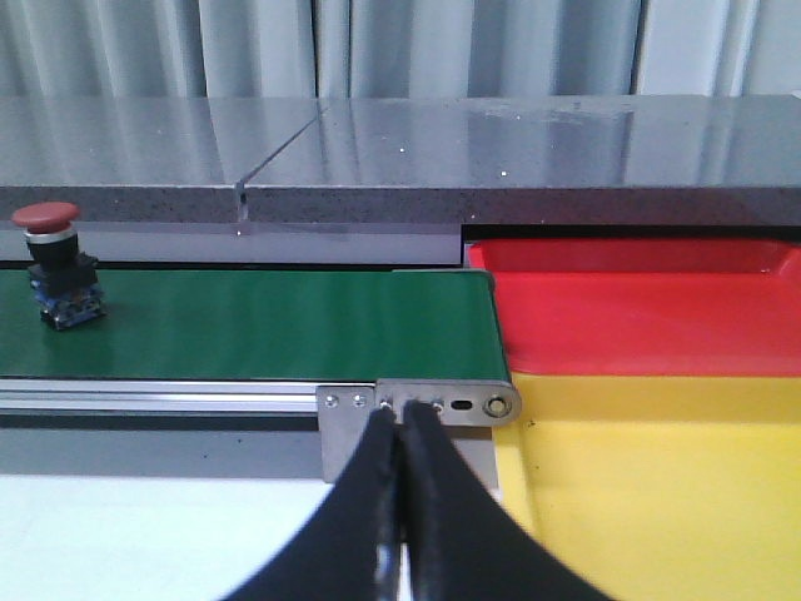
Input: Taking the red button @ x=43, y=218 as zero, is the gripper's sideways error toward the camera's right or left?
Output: right
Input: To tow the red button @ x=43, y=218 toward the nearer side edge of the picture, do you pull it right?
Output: no
